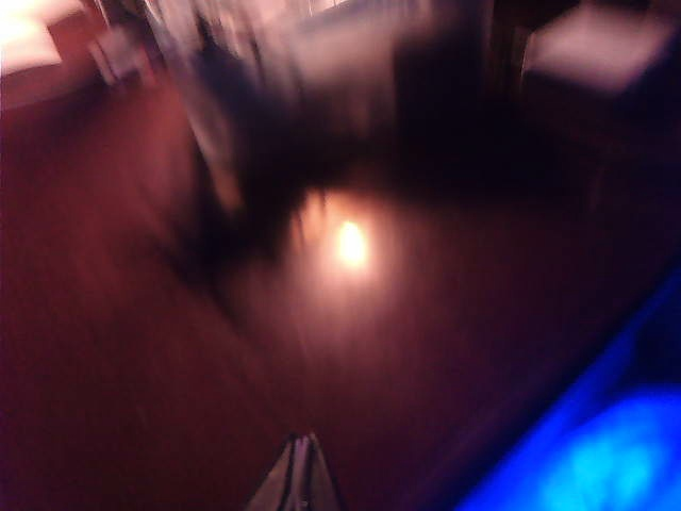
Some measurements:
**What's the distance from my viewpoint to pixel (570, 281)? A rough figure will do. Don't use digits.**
Twenty-five centimetres.

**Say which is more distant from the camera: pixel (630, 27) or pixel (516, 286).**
Pixel (630, 27).

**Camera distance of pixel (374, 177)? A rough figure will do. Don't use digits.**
Thirty-three centimetres.

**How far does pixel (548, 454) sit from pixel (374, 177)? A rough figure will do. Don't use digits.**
Nineteen centimetres.

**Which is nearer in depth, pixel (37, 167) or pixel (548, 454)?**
Pixel (548, 454).

